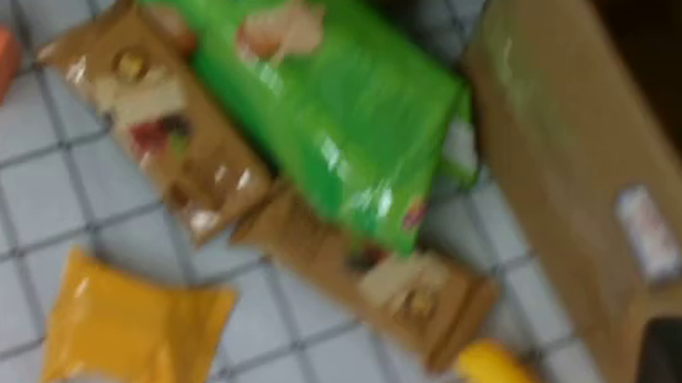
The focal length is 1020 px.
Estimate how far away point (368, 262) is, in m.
0.54
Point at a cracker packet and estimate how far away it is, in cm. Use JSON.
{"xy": [130, 71], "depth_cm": 52.9}
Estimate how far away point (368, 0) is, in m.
0.57
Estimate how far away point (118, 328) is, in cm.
50.9
